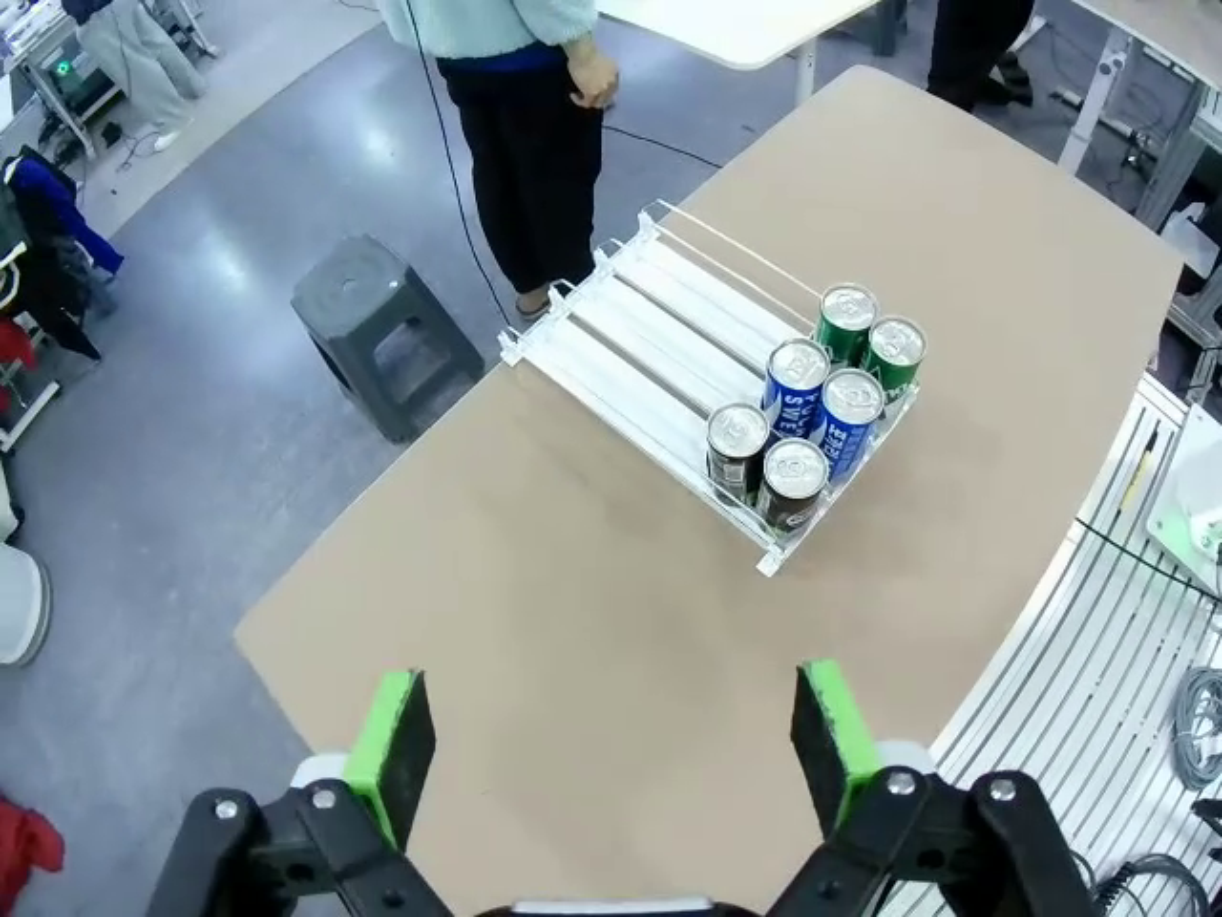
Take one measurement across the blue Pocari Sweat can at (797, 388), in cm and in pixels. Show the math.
True span ~ 4.6 cm
Opposite edges: (767, 380), (820, 395)
Span in pixels = sqrt((820 - 767)**2 + (395 - 380)**2) = 55 px
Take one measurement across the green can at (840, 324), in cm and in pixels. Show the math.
True span ~ 4.4 cm
Opposite edges: (819, 319), (868, 331)
Span in pixels = sqrt((868 - 819)**2 + (331 - 319)**2) = 50 px
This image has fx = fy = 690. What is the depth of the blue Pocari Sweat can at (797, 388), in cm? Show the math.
Depth = focal length * true span / span in pixels = 690 * 4.6 / 55 = 57.7 cm
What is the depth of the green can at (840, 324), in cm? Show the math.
Depth = focal length * true span / span in pixels = 690 * 4.4 / 50 = 60.7 cm
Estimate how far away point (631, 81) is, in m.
2.314
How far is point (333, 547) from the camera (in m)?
0.696
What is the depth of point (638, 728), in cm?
58.5
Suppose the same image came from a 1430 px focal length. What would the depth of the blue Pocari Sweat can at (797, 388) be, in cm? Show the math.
Depth = focal length * true span / span in pixels = 1430 * 4.6 / 55 = 119.6 cm
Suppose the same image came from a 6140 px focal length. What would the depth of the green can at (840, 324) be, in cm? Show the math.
Depth = focal length * true span / span in pixels = 6140 * 4.4 / 50 = 540.3 cm
